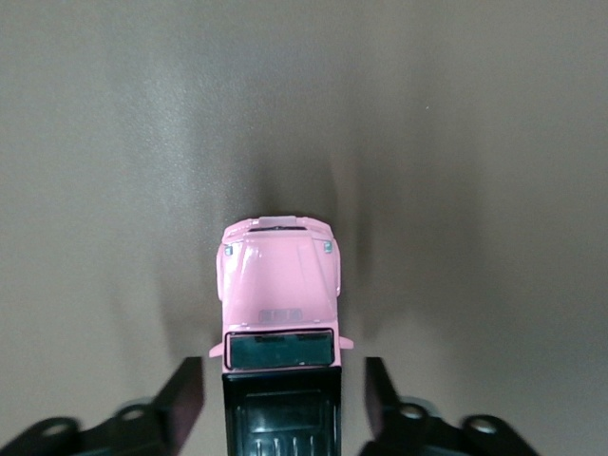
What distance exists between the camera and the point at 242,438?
13.0cm

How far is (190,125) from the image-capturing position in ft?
0.501

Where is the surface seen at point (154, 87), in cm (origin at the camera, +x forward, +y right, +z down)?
(14.9, -6.2, -5.9)

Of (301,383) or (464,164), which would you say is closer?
(301,383)

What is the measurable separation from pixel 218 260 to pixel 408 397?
0.386 feet

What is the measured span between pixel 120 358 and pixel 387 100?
166mm

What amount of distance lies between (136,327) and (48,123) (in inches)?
3.67

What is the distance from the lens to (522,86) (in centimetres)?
16.1

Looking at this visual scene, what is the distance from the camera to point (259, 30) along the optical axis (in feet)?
0.487

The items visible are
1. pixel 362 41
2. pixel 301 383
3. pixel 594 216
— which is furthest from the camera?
pixel 594 216

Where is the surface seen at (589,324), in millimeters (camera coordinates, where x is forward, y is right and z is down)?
(184, 143, 47)

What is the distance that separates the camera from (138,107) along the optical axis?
150 millimetres

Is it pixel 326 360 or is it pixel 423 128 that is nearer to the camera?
pixel 326 360

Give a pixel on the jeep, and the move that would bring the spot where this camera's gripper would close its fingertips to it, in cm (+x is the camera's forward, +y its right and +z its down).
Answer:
(281, 286), offset (-2.5, 0.1, -4.2)

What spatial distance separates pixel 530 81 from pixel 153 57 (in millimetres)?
161

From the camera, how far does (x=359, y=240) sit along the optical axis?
0.167 metres

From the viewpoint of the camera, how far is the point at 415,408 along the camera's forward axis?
0.111m

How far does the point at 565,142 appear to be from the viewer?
0.167 metres
